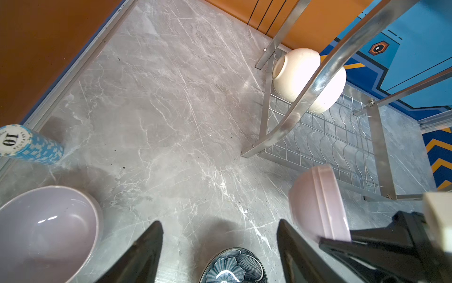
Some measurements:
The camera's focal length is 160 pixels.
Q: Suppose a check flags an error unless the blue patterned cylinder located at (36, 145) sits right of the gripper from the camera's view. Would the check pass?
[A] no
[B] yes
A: A
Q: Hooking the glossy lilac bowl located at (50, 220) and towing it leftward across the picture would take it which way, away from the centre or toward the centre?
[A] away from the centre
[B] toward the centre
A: A
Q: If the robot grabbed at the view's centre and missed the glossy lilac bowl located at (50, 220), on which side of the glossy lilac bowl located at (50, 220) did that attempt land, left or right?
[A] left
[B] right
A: B
